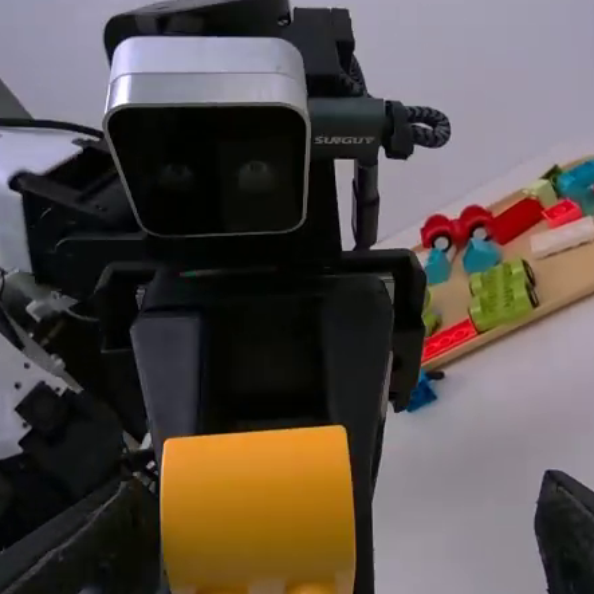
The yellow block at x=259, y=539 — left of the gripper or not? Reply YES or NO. YES
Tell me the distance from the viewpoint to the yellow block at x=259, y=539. 81 mm
